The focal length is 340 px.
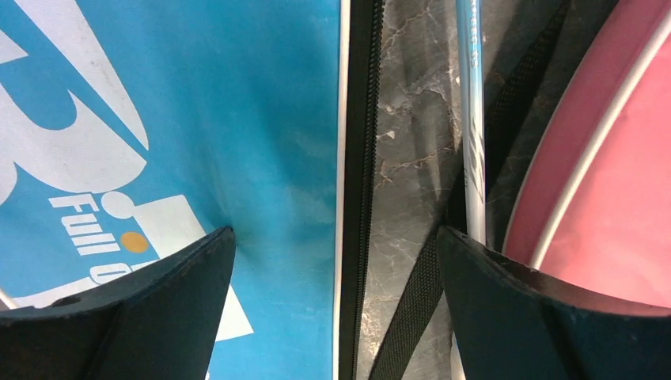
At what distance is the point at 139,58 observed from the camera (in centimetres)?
11.6

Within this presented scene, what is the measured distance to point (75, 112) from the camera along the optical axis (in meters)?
0.125

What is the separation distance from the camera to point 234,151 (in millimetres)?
133

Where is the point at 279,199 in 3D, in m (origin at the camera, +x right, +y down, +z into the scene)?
(-0.026, 0.003, 0.143)

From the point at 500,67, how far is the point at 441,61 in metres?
0.022

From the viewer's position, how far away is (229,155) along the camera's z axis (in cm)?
13.4

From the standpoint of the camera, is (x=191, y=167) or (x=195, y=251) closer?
(x=195, y=251)

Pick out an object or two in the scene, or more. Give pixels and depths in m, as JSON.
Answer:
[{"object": "racket shaft", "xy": [472, 118], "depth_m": 0.124}]

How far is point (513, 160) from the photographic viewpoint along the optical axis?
0.458 ft

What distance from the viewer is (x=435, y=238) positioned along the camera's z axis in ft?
0.496

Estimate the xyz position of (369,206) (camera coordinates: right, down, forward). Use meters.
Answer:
(0.013, 0.007, 0.149)

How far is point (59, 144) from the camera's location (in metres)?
0.130

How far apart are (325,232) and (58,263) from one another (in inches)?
4.92

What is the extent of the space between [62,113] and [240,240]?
0.268 feet

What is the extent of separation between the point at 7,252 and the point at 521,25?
231mm

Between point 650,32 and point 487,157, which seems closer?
point 650,32

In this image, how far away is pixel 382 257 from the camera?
0.163 m
